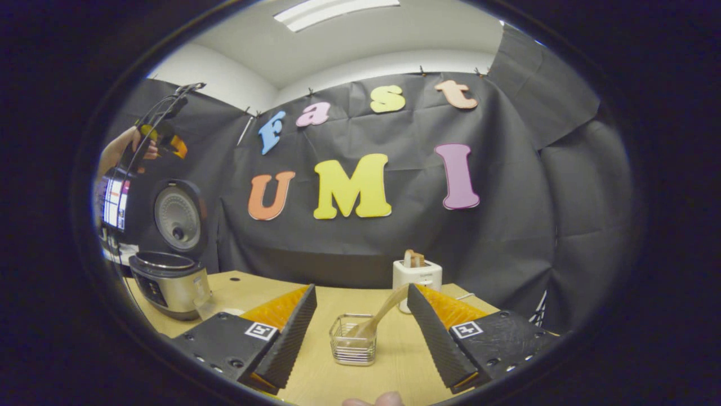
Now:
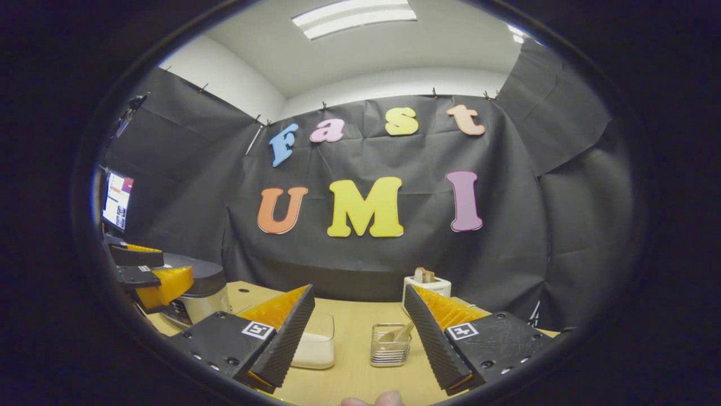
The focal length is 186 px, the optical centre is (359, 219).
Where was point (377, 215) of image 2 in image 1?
[363, 194]
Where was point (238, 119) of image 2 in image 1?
[228, 113]
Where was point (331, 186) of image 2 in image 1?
[316, 167]
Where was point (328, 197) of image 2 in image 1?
[313, 179]
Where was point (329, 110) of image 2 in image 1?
[316, 95]
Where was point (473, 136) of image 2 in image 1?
[464, 109]
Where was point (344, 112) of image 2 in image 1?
[330, 95]
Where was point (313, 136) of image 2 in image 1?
[299, 121]
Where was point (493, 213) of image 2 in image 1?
[491, 189]
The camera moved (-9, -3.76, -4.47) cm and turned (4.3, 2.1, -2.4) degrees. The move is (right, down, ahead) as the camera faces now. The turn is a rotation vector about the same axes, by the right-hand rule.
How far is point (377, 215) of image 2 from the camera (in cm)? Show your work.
In image 1: (363, 194)
Lens distortion: small
With the camera's turn undone = (363, 194) rotated by (-4.3, -2.1, 2.4) degrees = (357, 208)
Shift in x = 357 − 377 = -20 px
Pixels from centre = 357 − 359 = -2 px
Depth = (focal length × move right − pixels from centre × move ahead) ÷ shift = (186 × (-9) − (-2) × (-4.47)) ÷ (-20) = (-1674 − 8.94) ÷ (-20) = -1682.94 ÷ (-20) = 84.1 cm
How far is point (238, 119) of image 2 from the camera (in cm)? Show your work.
In image 1: (228, 113)
Lens distortion: too large to triangulate
Depth ≈ 99.0 cm
